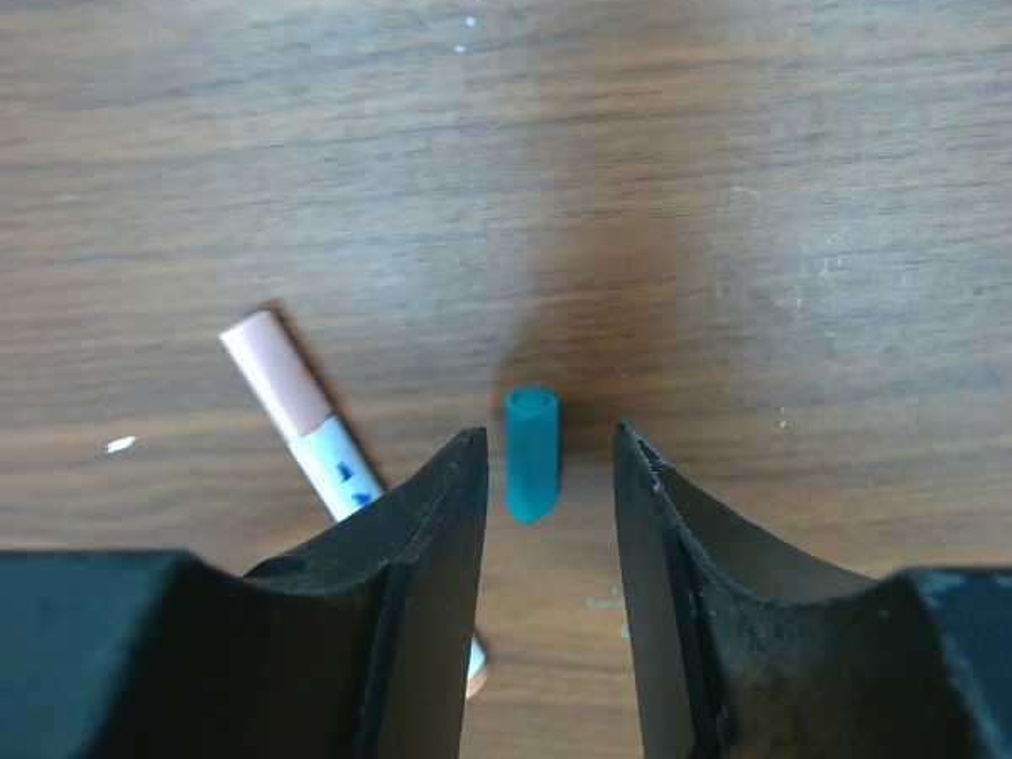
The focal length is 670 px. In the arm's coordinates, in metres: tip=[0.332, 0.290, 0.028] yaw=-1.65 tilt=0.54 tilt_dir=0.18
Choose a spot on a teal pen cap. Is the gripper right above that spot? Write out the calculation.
Teal pen cap: at (531, 408)
Going straight down, the gripper lands at: (549, 438)
Gap right in the image ≈ -0.004 m
Gap up in the image ≈ 0.007 m
Image right, in the arm's axes = (cos(yaw), sin(yaw)) = (cos(-1.65), sin(-1.65)) = (-0.079, -0.997)
Image up, in the arm's axes = (-sin(yaw), cos(yaw)) = (0.997, -0.079)
Move = gap right × image right + gap up × image up = -0.004 × (-0.079, -0.997) + 0.007 × (0.997, -0.079) = (0.007, 0.003) m
Target = tip + move = (0.332, 0.290) + (0.007, 0.003) = (0.339, 0.293) m
Length of the move = √(0.007² + 0.003²) = 0.008 m
Lined up (within 0.02 m)? 0.008 < 0.02, so yes
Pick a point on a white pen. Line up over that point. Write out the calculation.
White pen: at (257, 344)
Going straight down, the gripper lands at: (549, 438)
Gap right in the image ≈ -0.067 m
Gap up in the image ≈ 0.020 m
Image right, in the arm's axes = (cos(yaw), sin(yaw)) = (cos(-1.65), sin(-1.65)) = (-0.079, -0.997)
Image up, in the arm's axes = (-sin(yaw), cos(yaw)) = (0.997, -0.079)
Move = gap right × image right + gap up × image up = -0.067 × (-0.079, -0.997) + 0.020 × (0.997, -0.079) = (0.025, 0.065) m
Target = tip + move = (0.332, 0.290) + (0.025, 0.065) = (0.357, 0.355) m
Length of the move = √(0.025² + 0.065²) = 0.070 m
Lined up before moving (within 0.02 m)? 0.070 ≥ 0.02, so no
